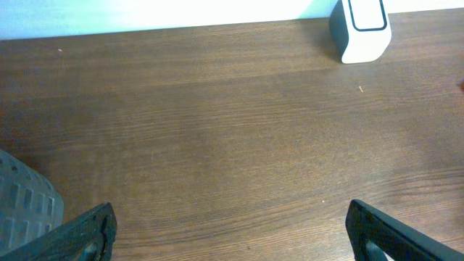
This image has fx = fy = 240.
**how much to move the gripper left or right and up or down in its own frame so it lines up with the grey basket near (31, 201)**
0.224 m to the left; 0.113 m down

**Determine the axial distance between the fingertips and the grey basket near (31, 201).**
approximately 0.127 m

